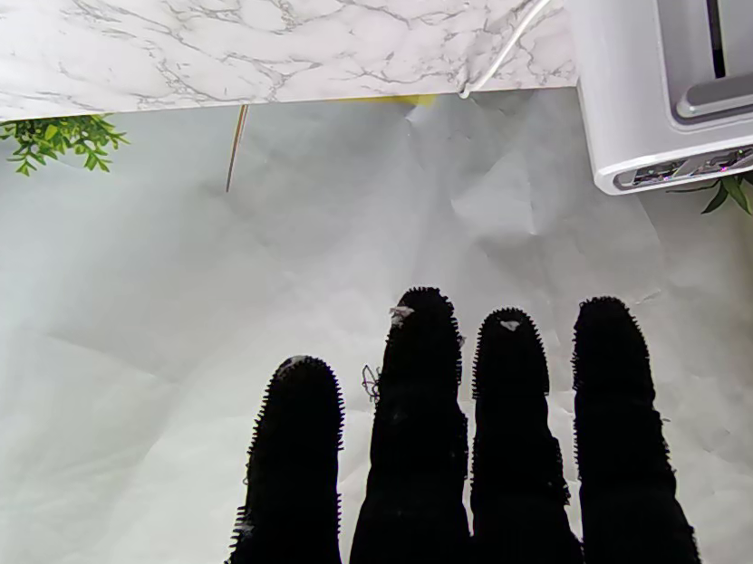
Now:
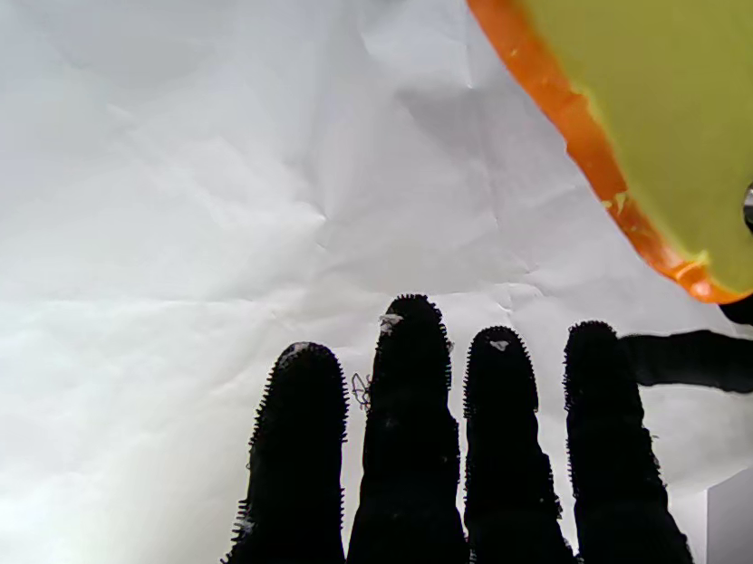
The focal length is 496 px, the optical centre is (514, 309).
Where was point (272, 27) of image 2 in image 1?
[391, 204]
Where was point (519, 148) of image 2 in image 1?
[574, 279]
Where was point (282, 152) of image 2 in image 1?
[393, 293]
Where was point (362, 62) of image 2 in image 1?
[451, 221]
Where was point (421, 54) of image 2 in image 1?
[495, 212]
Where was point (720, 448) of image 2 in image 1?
out of view
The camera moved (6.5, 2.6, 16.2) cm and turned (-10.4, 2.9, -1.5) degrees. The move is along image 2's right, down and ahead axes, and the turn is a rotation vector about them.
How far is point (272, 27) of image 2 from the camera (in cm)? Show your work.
In image 1: (391, 204)
Lens distortion: small
Corrected for the turn = (391, 204) rotated by (10.4, -2.9, 1.5) degrees = (360, 99)
Parallax in x = 360 - 272 = 88 px
Pixels from centre = 360 - 514 = -154 px
Depth = (focal length × move right - pixels from centre × move ahead) / parallax = (496 × 6.5 - (-154) × 16.2) / 88 = (3224 - (-2494.8)) / 88 = 5718.8 / 88 = 65.0 cm
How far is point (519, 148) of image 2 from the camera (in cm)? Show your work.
In image 1: (574, 279)
Lens distortion: small
Corrected for the turn = (574, 279) rotated by (10.4, -2.9, 1.5) degrees = (552, 188)
Parallax in y = 188 - 148 = 40 px
Pixels from centre = 188 - 309 = -121 px
Depth = (focal length × move down - pixels from centre × move ahead) / parallax = (496 × 2.6 - (-121) × 16.2) / 40 = (1289.6 - (-1960.2)) / 40 = 3249.8 / 40 = 81.2 cm
